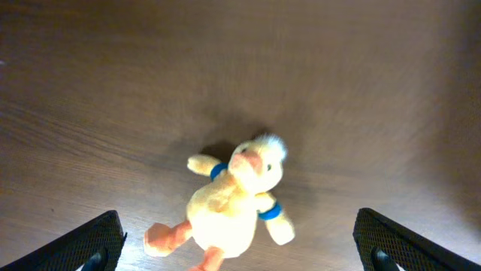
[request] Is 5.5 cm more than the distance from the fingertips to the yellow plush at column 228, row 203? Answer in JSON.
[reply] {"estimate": false}
